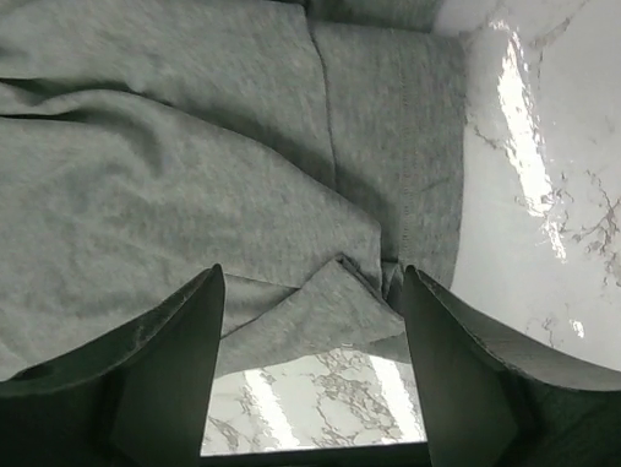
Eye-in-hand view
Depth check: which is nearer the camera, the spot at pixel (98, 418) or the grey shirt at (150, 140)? I'd say the spot at pixel (98, 418).
